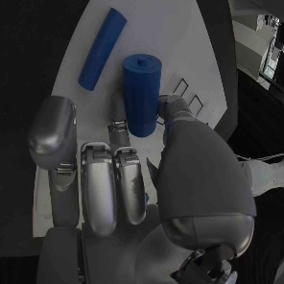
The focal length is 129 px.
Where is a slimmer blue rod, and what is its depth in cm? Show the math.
Position in the image: (102, 47)
Endpoints: (82, 87), (119, 12)
Apparent size = sqrt((119 - 82)^2 + (87 - 12)^2) = 84 px
True size ≈ 5.0 cm
Depth = focal length * true size / apparent size = 129 * 5.0 / 84 = 7.7 cm
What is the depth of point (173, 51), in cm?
13.1
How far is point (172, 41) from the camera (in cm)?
12.4
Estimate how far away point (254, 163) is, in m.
0.376
